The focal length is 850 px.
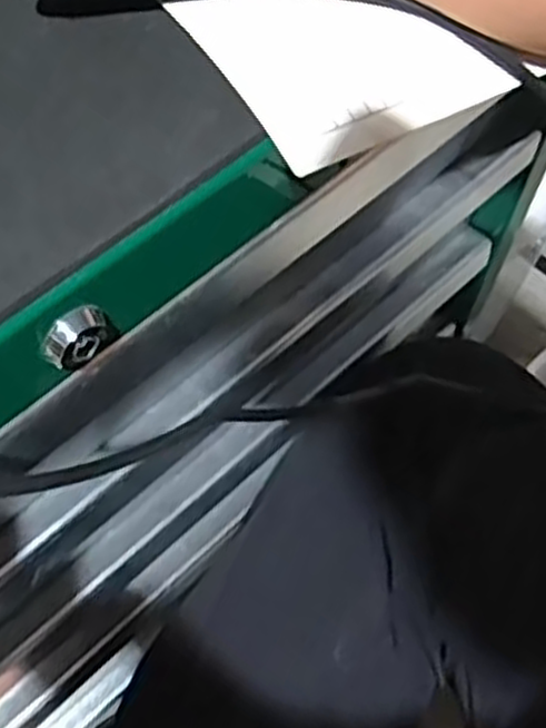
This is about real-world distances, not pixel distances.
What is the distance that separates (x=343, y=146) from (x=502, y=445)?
237 millimetres

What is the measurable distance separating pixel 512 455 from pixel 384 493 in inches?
2.64

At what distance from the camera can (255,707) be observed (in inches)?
18.49

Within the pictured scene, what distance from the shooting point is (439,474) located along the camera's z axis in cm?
45.9

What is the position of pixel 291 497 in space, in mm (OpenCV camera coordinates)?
(8, 70, 492)

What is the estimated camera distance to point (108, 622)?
0.551m

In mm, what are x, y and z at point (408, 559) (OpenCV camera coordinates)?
(66, 94, 462)

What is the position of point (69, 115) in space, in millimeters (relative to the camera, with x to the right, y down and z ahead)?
(-66, -81, 261)

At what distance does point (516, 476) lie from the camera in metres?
0.459

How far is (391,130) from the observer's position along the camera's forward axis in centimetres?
27.3

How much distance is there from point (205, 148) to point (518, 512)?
28.5 centimetres

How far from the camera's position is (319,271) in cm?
41.4

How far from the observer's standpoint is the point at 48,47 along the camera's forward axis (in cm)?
27.8

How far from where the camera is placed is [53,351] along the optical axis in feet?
0.810

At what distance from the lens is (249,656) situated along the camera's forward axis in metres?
0.474

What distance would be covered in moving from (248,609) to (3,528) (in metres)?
0.170
